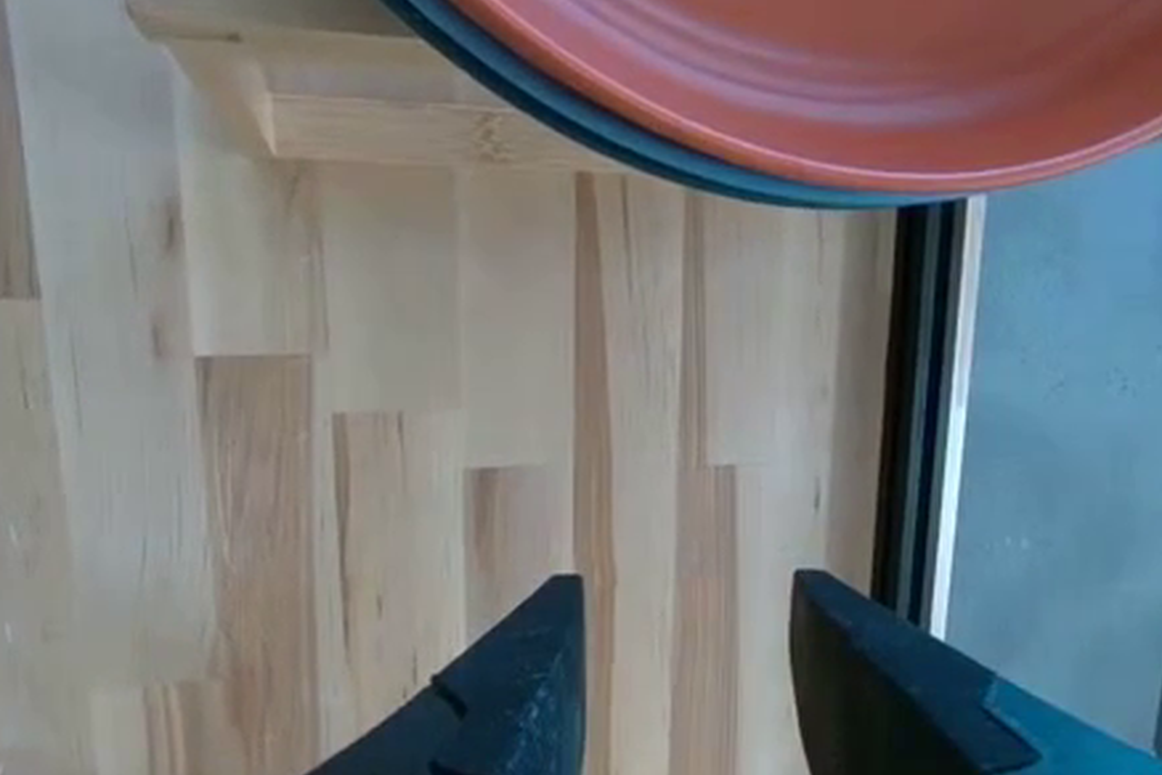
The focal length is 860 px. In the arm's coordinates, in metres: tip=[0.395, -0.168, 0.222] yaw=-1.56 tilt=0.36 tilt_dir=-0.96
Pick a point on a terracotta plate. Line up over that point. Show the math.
Terracotta plate: pixel (905, 88)
Where the gripper would land: (463, 420)
Error right in the image ≈ 0.039 m
Error up in the image ≈ 0.071 m
Image right, in the arm's axes = (cos(yaw), sin(yaw)) = (cos(-1.56), sin(-1.56)) = (0.011, -1.000)
Image up, in the arm's axes = (-sin(yaw), cos(yaw)) = (1.000, 0.011)
Move = error right × image right + error up × image up = 0.039 × (0.011, -1.000) + 0.071 × (1.000, 0.011) = (0.071, -0.038) m
New position = tip + move = (0.395, -0.168) + (0.071, -0.038) = (0.466, -0.206) m
Length of the move = √(0.071² + (-0.038)²) = 0.081 m
Lined up before moving (within 0.02 m)? 0.081 ≥ 0.02, so no
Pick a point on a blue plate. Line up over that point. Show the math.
Blue plate: pixel (494, 65)
Where the gripper would land: (463, 420)
Error right in the image ≈ -0.022 m, after correcting for the viewing angle (in raw pixels, the point is right of the landing spot)
Error up in the image ≈ 0.068 m
Image right, in the arm's axes = (cos(yaw), sin(yaw)) = (cos(-1.56), sin(-1.56)) = (0.011, -1.000)
Image up, in the arm's axes = (-sin(yaw), cos(yaw)) = (1.000, 0.011)
Move = error right × image right + error up × image up = -0.022 × (0.011, -1.000) + 0.068 × (1.000, 0.011) = (0.068, 0.023) m
New position = tip + move = (0.395, -0.168) + (0.068, 0.023) = (0.463, -0.145) m
Length of the move = √(0.068² + 0.023²) = 0.072 m
Lined up before moving (within 0.02 m)? 0.072 ≥ 0.02, so no
